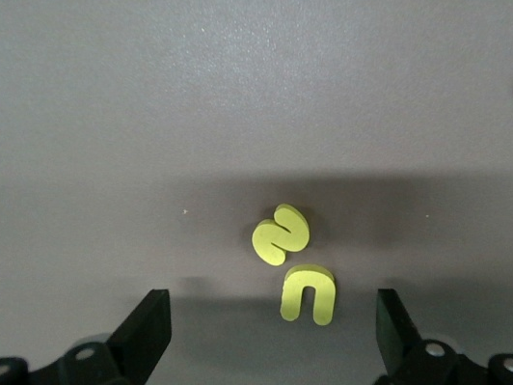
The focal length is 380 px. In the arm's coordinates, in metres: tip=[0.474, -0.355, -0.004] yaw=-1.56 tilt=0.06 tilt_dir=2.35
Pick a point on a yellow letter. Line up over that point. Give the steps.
Yellow letter: at (304, 276)
Spot straight below the gripper: (274, 293)
Error right in the picture: about 0.014 m
Error up in the picture: about 0.011 m
Picture right, in the arm's axes = (cos(yaw), sin(yaw)) = (cos(-1.56), sin(-1.56)) = (0.011, -1.000)
Picture up, in the arm's axes = (-sin(yaw), cos(yaw)) = (1.000, 0.011)
Move = error right * picture right + error up * picture up = 0.014 * (0.011, -1.000) + 0.011 * (1.000, 0.011) = (0.011, -0.014) m
Goal = tip + move = (0.474, -0.355) + (0.011, -0.014) = (0.485, -0.369) m
Distance to move = sqrt(0.011^2 + (-0.014)^2) = 0.018 m
Lined up already (within 0.02 m)? 0.018 < 0.02, so yes
